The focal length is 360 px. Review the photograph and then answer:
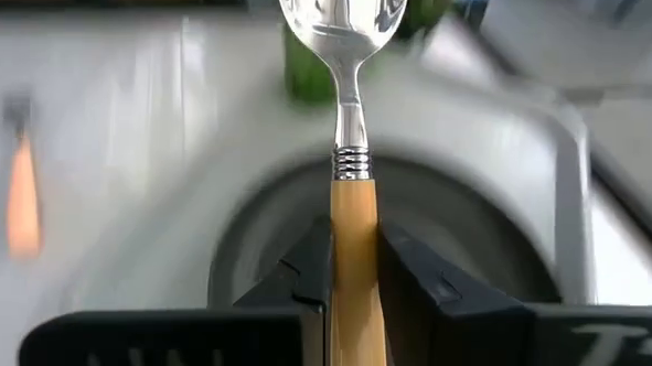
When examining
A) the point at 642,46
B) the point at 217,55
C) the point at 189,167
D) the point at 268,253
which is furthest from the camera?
the point at 642,46

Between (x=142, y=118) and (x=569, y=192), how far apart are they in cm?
44.0

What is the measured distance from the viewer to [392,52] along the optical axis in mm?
463

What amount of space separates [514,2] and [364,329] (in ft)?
10.03

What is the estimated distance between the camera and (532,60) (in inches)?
81.41

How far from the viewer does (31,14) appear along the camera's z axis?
17.88 inches

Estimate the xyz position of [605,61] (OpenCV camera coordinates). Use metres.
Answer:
(1.707, -0.745, 2.143)

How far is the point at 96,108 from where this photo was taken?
1.204 feet

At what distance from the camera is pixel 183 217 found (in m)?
0.30

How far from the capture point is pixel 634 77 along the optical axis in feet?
6.77

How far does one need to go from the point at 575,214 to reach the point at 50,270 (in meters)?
0.45

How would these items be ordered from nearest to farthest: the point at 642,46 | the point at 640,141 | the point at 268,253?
the point at 268,253
the point at 640,141
the point at 642,46

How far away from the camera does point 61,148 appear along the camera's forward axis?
1.090ft

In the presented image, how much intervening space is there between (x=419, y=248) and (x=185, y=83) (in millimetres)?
393

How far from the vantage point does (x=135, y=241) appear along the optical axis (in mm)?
274

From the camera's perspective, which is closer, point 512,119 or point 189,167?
point 189,167

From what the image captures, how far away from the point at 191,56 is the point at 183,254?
0.880 feet

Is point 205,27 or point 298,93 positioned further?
point 205,27

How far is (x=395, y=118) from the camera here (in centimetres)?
40.5

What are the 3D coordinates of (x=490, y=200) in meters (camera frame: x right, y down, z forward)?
(0.156, 0.016, 0.340)

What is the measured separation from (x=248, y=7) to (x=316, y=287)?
20.96 inches

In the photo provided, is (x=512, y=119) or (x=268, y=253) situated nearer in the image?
(x=268, y=253)

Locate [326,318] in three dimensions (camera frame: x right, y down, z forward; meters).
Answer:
(0.000, 0.025, 0.068)
